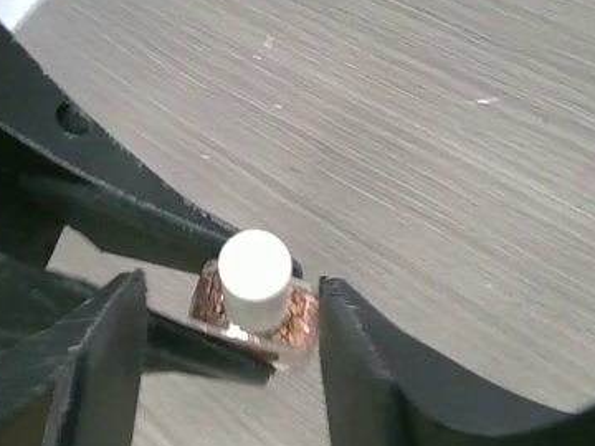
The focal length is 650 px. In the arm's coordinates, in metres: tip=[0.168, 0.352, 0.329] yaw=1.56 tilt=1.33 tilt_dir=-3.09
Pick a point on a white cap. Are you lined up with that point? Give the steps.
White cap: pixel (257, 258)
Spot straight below the gripper: (229, 295)
Offset right in the image: about 0.009 m
Offset up in the image: about 0.003 m
Image right, in the arm's axes = (cos(yaw), sin(yaw)) = (cos(1.56), sin(1.56)) = (0.011, 1.000)
Image up, in the arm's axes = (-sin(yaw), cos(yaw)) = (-1.000, 0.011)
Move = offset right * image right + offset up * image up = 0.009 * (0.011, 1.000) + 0.003 * (-1.000, 0.011) = (-0.003, 0.009) m
Target = tip + move = (0.168, 0.352) + (-0.003, 0.009) = (0.165, 0.361) m
Distance to move = sqrt((-0.003)^2 + 0.009^2) = 0.009 m
Lined up (within 0.02 m)? 0.009 < 0.02, so yes
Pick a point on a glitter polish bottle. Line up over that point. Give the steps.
Glitter polish bottle: pixel (248, 301)
Spot straight below the gripper: (229, 295)
Offset right in the image: about 0.006 m
Offset up in the image: about -0.005 m
Image right, in the arm's axes = (cos(yaw), sin(yaw)) = (cos(1.56), sin(1.56)) = (0.011, 1.000)
Image up, in the arm's axes = (-sin(yaw), cos(yaw)) = (-1.000, 0.011)
Move = offset right * image right + offset up * image up = 0.006 * (0.011, 1.000) + (-0.005) * (-1.000, 0.011) = (0.005, 0.006) m
Target = tip + move = (0.168, 0.352) + (0.005, 0.006) = (0.173, 0.358) m
Distance to move = sqrt(0.005^2 + 0.006^2) = 0.008 m
Already lined up (within 0.02 m)? 0.008 < 0.02, so yes
